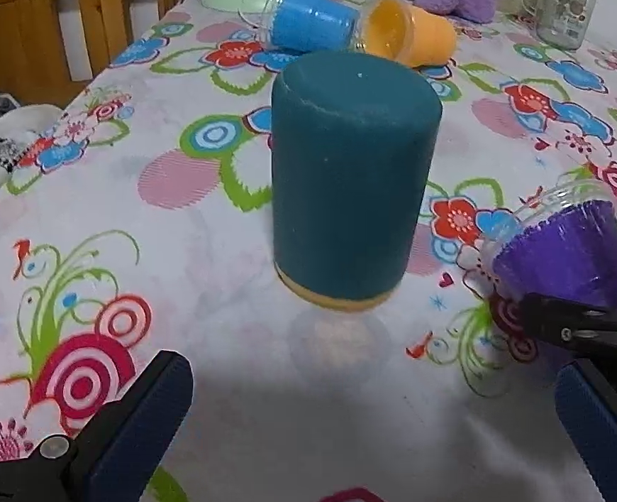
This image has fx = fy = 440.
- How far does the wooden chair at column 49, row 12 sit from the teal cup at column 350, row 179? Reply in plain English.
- Around 80.4 centimeters.
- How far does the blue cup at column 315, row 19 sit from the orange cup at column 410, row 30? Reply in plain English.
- Around 9.1 centimeters.
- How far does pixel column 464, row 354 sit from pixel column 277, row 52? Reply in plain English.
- Around 34.3 centimeters.
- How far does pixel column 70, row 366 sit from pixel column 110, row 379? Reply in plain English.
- Around 2.3 centimeters.
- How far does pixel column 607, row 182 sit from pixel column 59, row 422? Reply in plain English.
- Around 39.3 centimeters.
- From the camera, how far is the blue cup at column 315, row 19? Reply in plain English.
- Maybe 36.4 centimeters.
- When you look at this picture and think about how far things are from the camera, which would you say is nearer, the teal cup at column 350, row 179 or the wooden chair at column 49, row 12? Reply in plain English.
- The teal cup is closest.
